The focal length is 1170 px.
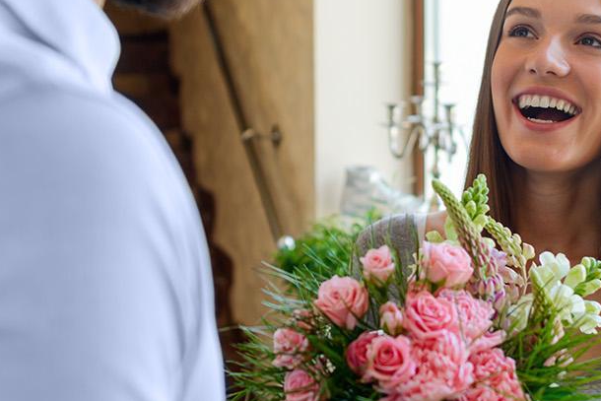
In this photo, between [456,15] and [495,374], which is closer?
[495,374]

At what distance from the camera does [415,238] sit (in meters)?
1.81

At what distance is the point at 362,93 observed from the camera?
381 cm

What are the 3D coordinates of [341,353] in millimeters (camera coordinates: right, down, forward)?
(37, 137, 1061)

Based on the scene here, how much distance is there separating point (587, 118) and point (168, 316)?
50.1 inches

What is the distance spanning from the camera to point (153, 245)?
1.64 ft

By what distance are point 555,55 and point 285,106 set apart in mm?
2530

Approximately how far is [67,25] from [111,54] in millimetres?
52

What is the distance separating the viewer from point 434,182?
1.16 meters

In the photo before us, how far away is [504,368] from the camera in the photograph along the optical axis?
3.27ft

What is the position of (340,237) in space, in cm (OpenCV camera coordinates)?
(9, 9, 273)

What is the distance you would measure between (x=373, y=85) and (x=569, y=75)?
7.00ft

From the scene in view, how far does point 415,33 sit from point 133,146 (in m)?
3.34

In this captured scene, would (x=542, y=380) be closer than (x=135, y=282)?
No

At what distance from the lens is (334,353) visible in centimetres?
106

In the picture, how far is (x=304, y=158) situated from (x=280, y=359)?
113 inches

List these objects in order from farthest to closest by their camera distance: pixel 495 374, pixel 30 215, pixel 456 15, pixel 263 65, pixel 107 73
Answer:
pixel 263 65
pixel 456 15
pixel 495 374
pixel 107 73
pixel 30 215

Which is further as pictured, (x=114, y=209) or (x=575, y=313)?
(x=575, y=313)

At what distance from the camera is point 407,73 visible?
151 inches

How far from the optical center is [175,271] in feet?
1.68

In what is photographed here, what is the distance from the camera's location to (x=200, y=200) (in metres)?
5.31

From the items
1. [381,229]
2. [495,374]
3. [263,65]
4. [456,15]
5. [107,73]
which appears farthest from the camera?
[263,65]

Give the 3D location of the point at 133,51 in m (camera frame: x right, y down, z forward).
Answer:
(-0.81, -0.73, 5.77)
